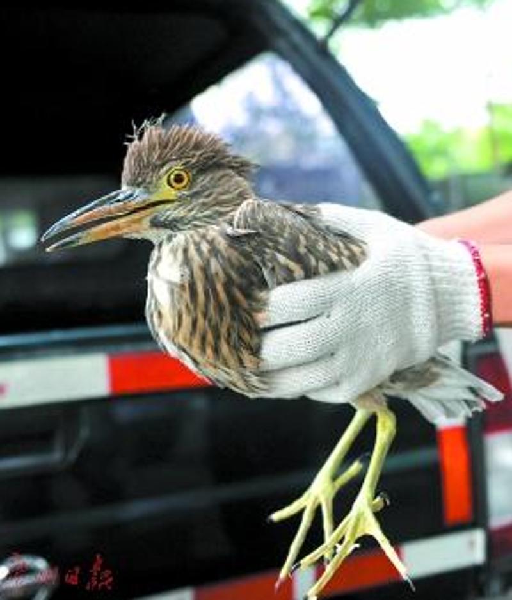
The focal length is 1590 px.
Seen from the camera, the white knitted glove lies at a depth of 108 cm.
